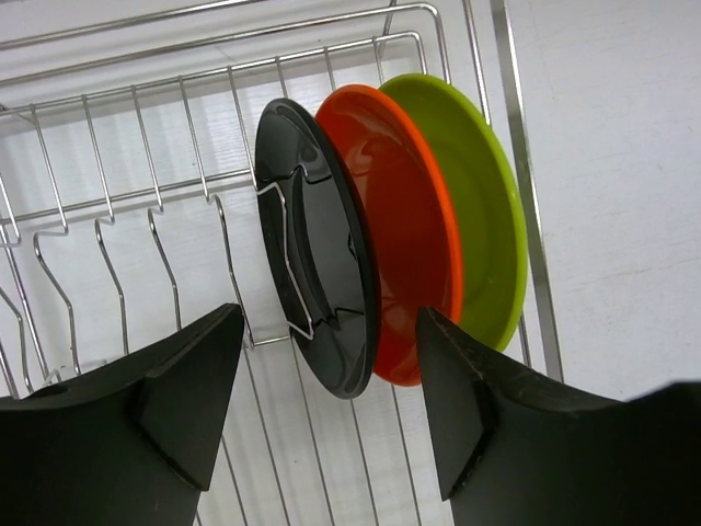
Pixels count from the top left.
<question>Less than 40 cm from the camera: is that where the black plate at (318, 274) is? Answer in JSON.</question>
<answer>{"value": true}</answer>
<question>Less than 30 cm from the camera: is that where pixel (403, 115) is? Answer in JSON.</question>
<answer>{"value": true}</answer>
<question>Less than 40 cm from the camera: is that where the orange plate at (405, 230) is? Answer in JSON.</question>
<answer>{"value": true}</answer>
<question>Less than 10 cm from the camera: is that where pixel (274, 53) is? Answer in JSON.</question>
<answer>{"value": false}</answer>
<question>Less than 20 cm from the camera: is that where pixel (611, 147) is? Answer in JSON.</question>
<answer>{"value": false}</answer>
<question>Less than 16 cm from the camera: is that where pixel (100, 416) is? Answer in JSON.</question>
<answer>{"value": true}</answer>
